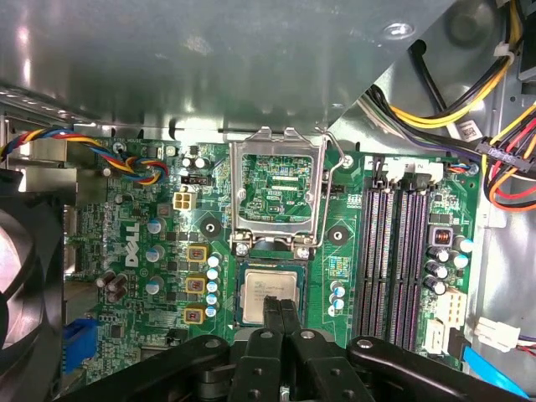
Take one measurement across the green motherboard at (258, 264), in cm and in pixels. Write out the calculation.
Real span ≈ 23.5 cm
Opposite edges: (77, 260), (468, 270)
Span in the image = √((468 - 77)² + (270 - 260)²) = 391 px
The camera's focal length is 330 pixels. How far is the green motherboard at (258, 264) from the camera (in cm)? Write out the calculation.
Distance from the camera = focal length × real span / span in the image = 330 × 23.5 / 391 = 19.8 cm
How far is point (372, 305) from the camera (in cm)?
19.3
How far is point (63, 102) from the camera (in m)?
0.14
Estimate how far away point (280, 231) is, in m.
0.19
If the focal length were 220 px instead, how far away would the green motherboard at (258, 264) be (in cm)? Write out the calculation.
Distance from the camera = focal length × real span / span in the image = 220 × 23.5 / 391 = 13.2 cm
